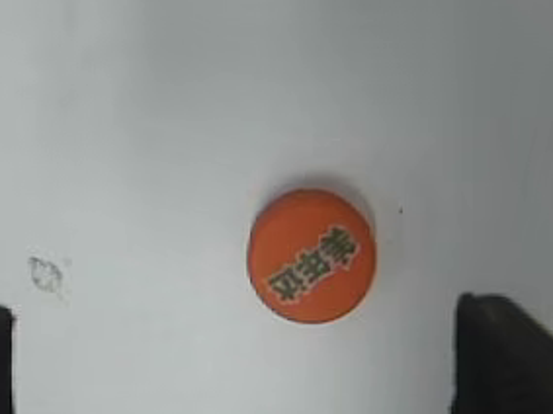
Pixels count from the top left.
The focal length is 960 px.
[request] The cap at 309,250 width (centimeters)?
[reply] 2.9 cm
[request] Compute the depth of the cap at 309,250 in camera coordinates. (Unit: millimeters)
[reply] 214 mm
